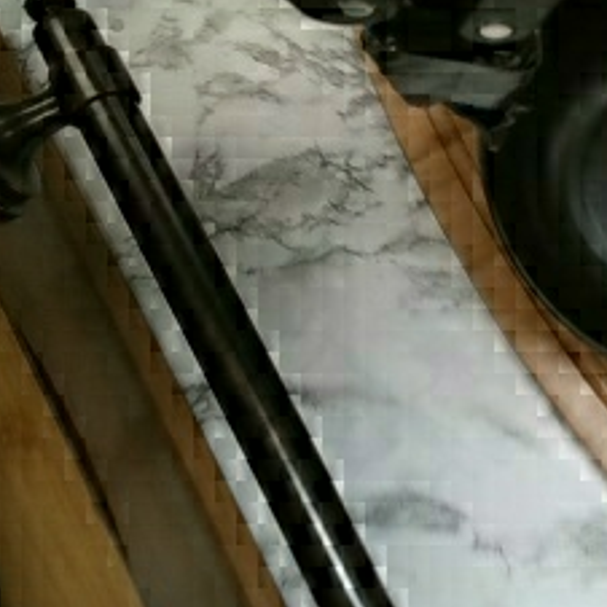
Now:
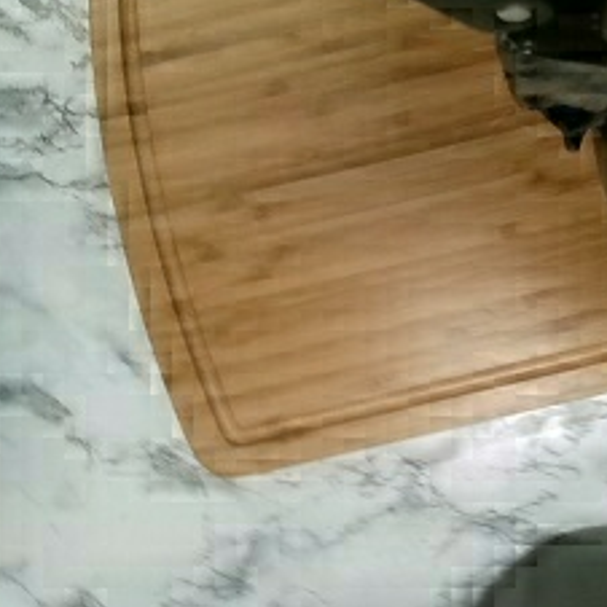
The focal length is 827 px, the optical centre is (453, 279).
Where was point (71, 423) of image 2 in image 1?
[470, 527]
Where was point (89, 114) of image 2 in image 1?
[379, 165]
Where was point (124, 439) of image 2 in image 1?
[540, 528]
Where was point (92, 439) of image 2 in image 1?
[502, 539]
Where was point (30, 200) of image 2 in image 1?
[341, 280]
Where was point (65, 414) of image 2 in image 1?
[461, 520]
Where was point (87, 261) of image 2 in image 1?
[429, 331]
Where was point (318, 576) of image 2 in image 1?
out of view
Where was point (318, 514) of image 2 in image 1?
out of view
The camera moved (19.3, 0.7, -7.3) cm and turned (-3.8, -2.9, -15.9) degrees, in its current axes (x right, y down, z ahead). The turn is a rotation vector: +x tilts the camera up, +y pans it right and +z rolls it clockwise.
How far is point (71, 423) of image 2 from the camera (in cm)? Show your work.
In image 1: (470, 527)
Lens distortion: small
With the camera's turn undone = (470, 527) rotated by (3.8, 2.9, 15.9) degrees = (451, 470)
Shift in x = 451 - 71 = 380 px
Pixels from centre = 451 - 453 = -2 px
Depth = (focal length × move right - pixels from centre × move ahead) / shift = (827 × 19.3 - (-2) × (-7.3)) / 380 = (15961.1 - 14.6) / 380 = 15946.5 / 380 = 42.0 cm
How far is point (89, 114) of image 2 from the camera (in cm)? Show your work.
In image 1: (379, 165)
Lens distortion: small
With the camera's turn undone = (379, 165) rotated by (3.8, 2.9, 15.9) degrees = (462, 99)
Shift in x = 462 - 89 = 373 px
Pixels from centre = 462 - 453 = 9 px
Depth = (focal length × move right - pixels from centre × move ahead) / shift = (827 × 19.3 - 9 × (-7.3)) / 373 = (15961.1 - (-65.7)) / 373 = 16026.8 / 373 = 43.0 cm
